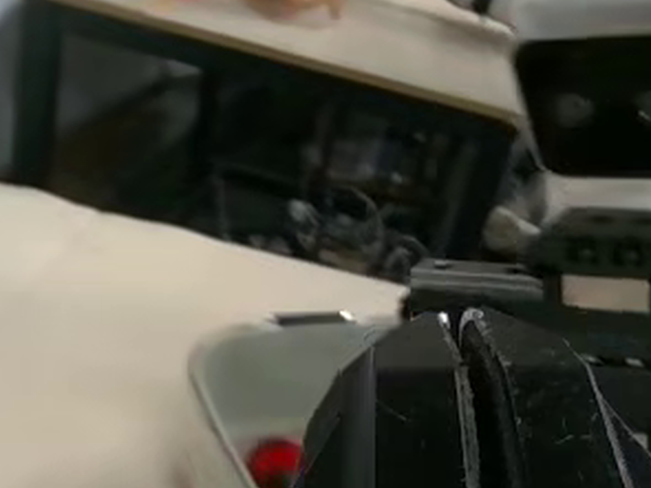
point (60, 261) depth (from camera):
59.4cm
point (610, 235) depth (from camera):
19.1cm
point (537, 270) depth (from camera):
20.3cm
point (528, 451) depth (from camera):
6.5cm
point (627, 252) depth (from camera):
19.0cm
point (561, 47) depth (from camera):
18.8cm
